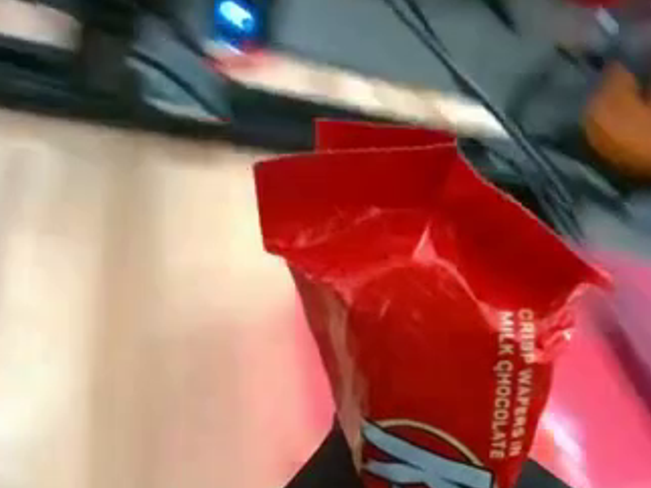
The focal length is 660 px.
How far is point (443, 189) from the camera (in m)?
0.08
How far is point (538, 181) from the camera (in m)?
0.60
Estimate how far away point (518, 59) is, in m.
3.44
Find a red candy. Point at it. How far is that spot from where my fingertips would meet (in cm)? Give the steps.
Where the fingertips would meet: pixel (420, 450), depth ≈ 10.9 cm
Red candy: pixel (425, 322), depth ≈ 6.8 cm
Ahead = object depth − fingertip depth = 6.8 − 10.9 = -4.1 cm
Right of the fingertips ≈ -0.4 cm
Down from the fingertips ≈ -2.0 cm
Straight-line distance = √(ahead² + right² + down²) = √((-4.1)² + (-0.4)² + (-2.0)²) = 4.6 cm
